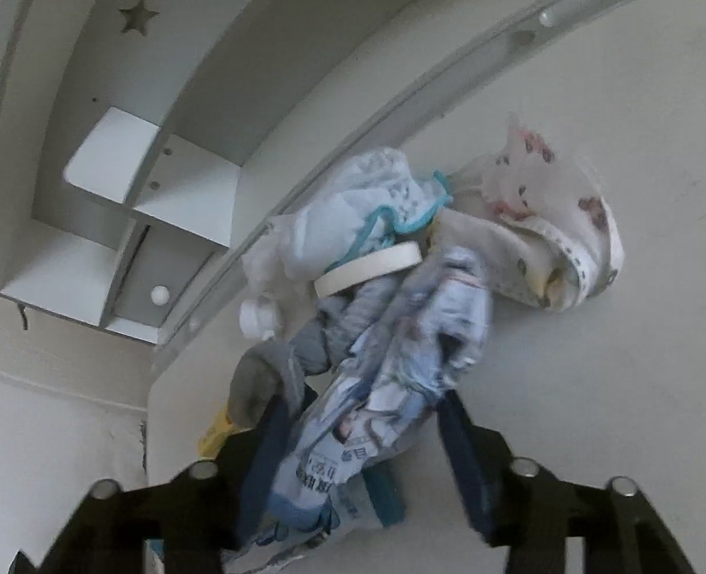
Depth to the crumpled blue-and-white printed paper bag at pixel (391, 388), please. A rough figure will do. -> 11 centimeters
Depth to the grey cloth at pixel (265, 377), please. A rough figure will do. -> 12 centimeters
Depth to the patterned wrapper at pixel (546, 227), please. A rough figure will do. -> 10 centimeters
Depth to the point at (207, 34), please. A rough figure will do. -> 27 centimeters
Depth to the point at (423, 298), please. A rough figure will do. -> 11 centimeters
